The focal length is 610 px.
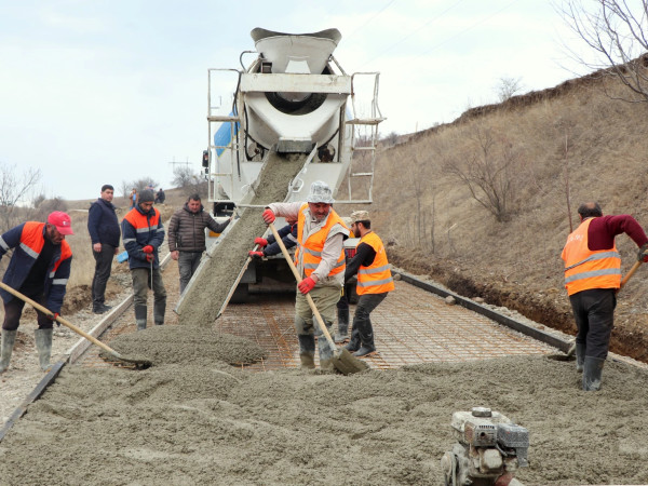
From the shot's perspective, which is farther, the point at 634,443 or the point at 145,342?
the point at 145,342

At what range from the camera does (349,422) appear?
3.98 metres

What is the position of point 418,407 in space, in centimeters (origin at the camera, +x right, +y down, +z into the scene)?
(66, 115, 426)

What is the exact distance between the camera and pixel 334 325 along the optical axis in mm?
7695

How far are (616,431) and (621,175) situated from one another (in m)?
9.72

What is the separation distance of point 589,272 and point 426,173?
18.7 meters

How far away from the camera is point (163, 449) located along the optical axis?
135 inches

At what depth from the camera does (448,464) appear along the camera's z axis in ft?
9.05

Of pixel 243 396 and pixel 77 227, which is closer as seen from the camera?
pixel 243 396

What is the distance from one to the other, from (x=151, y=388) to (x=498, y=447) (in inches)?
114

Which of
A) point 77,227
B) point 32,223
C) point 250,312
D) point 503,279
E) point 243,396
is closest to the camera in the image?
point 243,396

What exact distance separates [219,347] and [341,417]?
80.4 inches

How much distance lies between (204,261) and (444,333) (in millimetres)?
2965

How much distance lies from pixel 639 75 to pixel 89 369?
7208 millimetres

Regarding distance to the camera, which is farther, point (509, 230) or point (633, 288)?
point (509, 230)

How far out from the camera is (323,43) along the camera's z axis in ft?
26.0

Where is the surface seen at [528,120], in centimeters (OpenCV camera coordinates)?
(637, -382, 1903)

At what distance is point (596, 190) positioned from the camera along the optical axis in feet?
40.2

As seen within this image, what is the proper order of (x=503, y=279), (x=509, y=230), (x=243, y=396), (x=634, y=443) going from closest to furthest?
(x=634, y=443) < (x=243, y=396) < (x=503, y=279) < (x=509, y=230)

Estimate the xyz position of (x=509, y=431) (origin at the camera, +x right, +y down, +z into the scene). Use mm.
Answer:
(767, 780, 2531)

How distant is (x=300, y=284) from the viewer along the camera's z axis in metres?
5.10

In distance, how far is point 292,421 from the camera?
3965 millimetres

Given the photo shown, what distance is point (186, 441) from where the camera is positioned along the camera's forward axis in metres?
3.56
